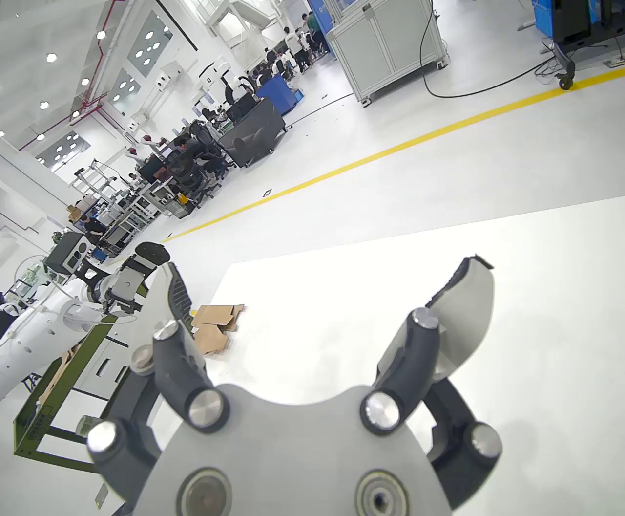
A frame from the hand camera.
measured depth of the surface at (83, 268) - 0.39 m
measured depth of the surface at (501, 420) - 0.25 m
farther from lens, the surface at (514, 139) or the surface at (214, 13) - The surface at (214, 13)
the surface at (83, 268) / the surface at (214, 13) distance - 7.63 m
